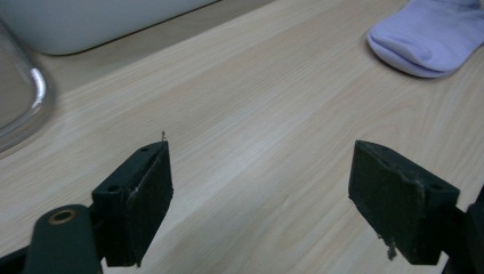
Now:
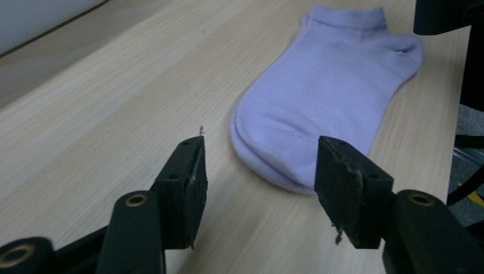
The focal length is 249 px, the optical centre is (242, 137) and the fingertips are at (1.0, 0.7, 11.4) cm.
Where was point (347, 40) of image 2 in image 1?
[446, 9]
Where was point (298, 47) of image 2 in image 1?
[408, 9]
